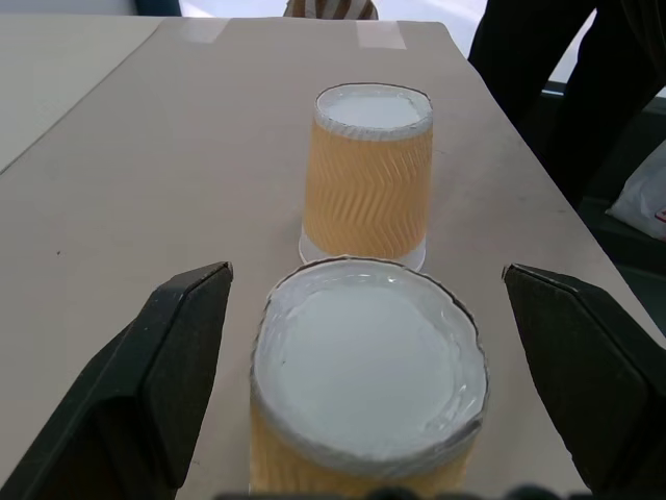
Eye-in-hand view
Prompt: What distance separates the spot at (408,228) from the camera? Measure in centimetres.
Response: That's 17.5 centimetres.

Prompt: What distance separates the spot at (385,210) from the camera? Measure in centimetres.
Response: That's 16.3 centimetres.

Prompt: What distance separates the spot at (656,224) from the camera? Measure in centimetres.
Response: That's 113.0 centimetres.

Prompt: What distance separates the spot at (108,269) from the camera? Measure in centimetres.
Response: That's 20.2 centimetres.

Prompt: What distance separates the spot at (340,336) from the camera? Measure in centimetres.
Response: That's 8.4 centimetres.

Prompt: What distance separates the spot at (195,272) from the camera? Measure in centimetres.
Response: That's 9.1 centimetres.

